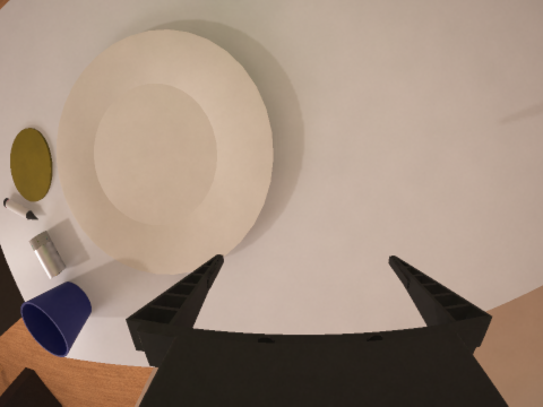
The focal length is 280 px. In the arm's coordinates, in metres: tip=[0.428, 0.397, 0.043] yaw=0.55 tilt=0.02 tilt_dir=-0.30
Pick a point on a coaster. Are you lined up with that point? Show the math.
Coaster: at (31, 164)
Spot straight below the gripper: (298, 202)
Offset right in the image ≈ -0.365 m
Offset up in the image ≈ 0.050 m
Image right, in the arm's axes = (cos(yaw), sin(yaw)) = (cos(0.55), sin(0.55)) = (0.853, 0.523)
Image up, in the arm's axes = (-sin(yaw), cos(yaw)) = (-0.523, 0.853)
Move = offset right · image right + offset up · image up = -0.365 · (0.853, 0.523) + 0.050 · (-0.523, 0.853) = (-0.337, -0.148) m
Goal = tip + move = (0.428, 0.397) + (-0.337, -0.148) = (0.091, 0.249) m
Length of the move = √((-0.337)² + (-0.148)²) = 0.368 m
Lined up (within 0.02 m)? 0.368 ≥ 0.02, so no
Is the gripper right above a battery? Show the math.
Battery: at (48, 254)
Spot straight below the gripper: (298, 202)
Offset right in the image ≈ -0.336 m
Offset up in the image ≈ -0.072 m
Image right, in the arm's axes = (cos(yaw), sin(yaw)) = (cos(0.55), sin(0.55)) = (0.853, 0.523)
Image up, in the arm's axes = (-sin(yaw), cos(yaw)) = (-0.523, 0.853)
Move = offset right · image right + offset up · image up = -0.336 · (0.853, 0.523) + (-0.072) · (-0.523, 0.853) = (-0.249, -0.237) m
Goal = tip + move = (0.428, 0.397) + (-0.249, -0.237) = (0.179, 0.160) m
Length of the move = √((-0.249)² + (-0.237)²) = 0.344 m
Lined up (within 0.02 m)? 0.344 ≥ 0.02, so no
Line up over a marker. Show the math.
Marker: at (19, 209)
Spot straight below the gripper: (298, 202)
Offset right in the image ≈ -0.401 m
Offset up in the image ≈ -0.012 m
Image right, in the arm's axes = (cos(yaw), sin(yaw)) = (cos(0.55), sin(0.55)) = (0.853, 0.523)
Image up, in the arm's axes = (-sin(yaw), cos(yaw)) = (-0.523, 0.853)
Move = offset right · image right + offset up · image up = -0.401 · (0.853, 0.523) + (-0.012) · (-0.523, 0.853) = (-0.336, -0.220) m
Goal = tip + move = (0.428, 0.397) + (-0.336, -0.220) = (0.092, 0.177) m
Length of the move = √((-0.336)² + (-0.220)²) = 0.402 m
Lined up to begin with (within 0.02 m)? 0.402 ≥ 0.02, so no
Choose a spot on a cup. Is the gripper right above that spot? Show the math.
Cup: at (63, 312)
Spot straight below the gripper: (298, 202)
Offset right in the image ≈ -0.299 m
Offset up in the image ≈ -0.135 m
Image right, in the arm's axes = (cos(yaw), sin(yaw)) = (cos(0.55), sin(0.55)) = (0.853, 0.523)
Image up, in the arm's axes = (-sin(yaw), cos(yaw)) = (-0.523, 0.853)
Move = offset right · image right + offset up · image up = -0.299 · (0.853, 0.523) + (-0.135) · (-0.523, 0.853) = (-0.184, -0.272) m
Goal = tip + move = (0.428, 0.397) + (-0.184, -0.272) = (0.244, 0.125) m
Length of the move = √((-0.184)² + (-0.272)²) = 0.328 m
Lined up (within 0.02 m)? 0.328 ≥ 0.02, so no
